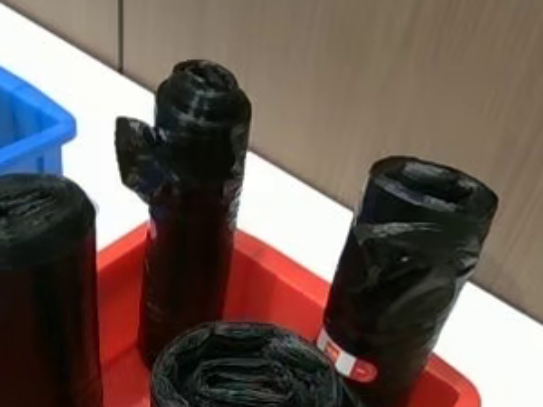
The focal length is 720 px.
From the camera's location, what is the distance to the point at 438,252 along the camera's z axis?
0.24m

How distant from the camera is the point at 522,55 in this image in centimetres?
38.1

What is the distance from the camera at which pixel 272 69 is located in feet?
1.61

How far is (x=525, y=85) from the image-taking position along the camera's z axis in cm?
38.7

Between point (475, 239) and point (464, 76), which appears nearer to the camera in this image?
point (475, 239)

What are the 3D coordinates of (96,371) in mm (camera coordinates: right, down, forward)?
(-63, 61, 253)

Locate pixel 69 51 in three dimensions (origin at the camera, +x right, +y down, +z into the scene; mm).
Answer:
(-167, -125, 600)

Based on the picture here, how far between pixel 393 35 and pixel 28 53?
31.6cm

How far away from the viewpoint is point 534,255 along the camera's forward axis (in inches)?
16.91

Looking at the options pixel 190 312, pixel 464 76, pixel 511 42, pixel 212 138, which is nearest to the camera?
pixel 212 138

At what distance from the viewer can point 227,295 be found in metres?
0.36

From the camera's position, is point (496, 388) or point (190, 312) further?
point (496, 388)

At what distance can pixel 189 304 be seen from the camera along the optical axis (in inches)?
12.94

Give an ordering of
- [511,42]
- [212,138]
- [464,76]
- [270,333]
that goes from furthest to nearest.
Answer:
[464,76] → [511,42] → [212,138] → [270,333]

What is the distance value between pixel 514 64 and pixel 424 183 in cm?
16.5

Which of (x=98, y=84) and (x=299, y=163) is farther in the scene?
(x=98, y=84)

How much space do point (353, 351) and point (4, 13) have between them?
19.71 inches

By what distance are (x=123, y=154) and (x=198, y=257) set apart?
0.181ft

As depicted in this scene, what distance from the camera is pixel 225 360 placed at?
7.10 inches

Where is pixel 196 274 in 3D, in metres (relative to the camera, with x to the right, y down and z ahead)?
(-0.034, 0.032, 0.319)

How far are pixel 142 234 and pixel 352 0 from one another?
0.635ft

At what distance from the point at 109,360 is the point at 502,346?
23.0 centimetres

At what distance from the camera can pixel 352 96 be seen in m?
0.46
